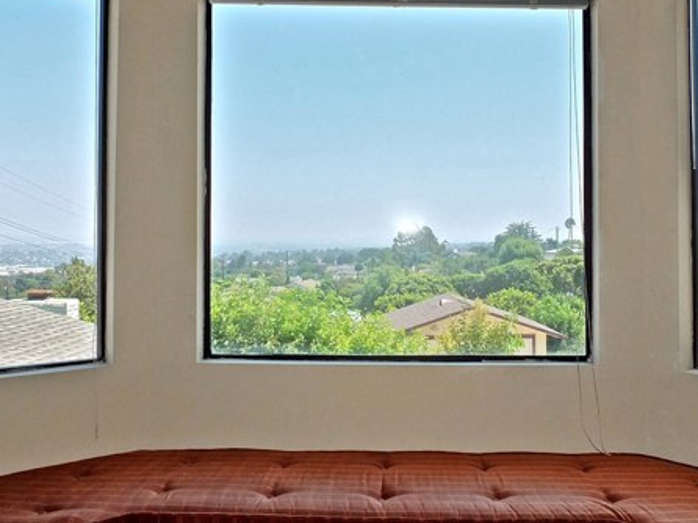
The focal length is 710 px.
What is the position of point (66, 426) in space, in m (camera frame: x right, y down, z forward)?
(-1.00, 0.59, 2.63)

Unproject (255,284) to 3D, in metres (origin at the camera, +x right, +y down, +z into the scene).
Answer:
(-0.36, 0.09, 2.82)

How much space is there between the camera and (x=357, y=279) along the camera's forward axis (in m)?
2.81

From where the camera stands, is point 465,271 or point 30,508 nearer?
point 30,508

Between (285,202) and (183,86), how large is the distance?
582 mm

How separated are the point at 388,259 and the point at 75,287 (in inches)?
46.2

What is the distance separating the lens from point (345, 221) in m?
2.81

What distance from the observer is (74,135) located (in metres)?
2.71

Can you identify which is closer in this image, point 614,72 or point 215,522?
point 215,522

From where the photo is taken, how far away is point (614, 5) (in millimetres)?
2573

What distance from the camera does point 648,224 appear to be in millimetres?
2565

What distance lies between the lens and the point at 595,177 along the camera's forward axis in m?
2.62

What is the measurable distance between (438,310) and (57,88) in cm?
165

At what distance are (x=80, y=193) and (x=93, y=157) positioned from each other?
14 centimetres

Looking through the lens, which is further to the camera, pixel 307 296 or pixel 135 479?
pixel 307 296

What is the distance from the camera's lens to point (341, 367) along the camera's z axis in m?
2.69

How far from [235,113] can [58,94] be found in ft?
2.10

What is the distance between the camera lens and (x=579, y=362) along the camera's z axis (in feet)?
8.66

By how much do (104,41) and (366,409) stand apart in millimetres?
1711

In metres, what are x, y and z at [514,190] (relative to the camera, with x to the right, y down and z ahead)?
(0.65, -0.28, 2.74)

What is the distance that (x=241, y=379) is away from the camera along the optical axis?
273cm
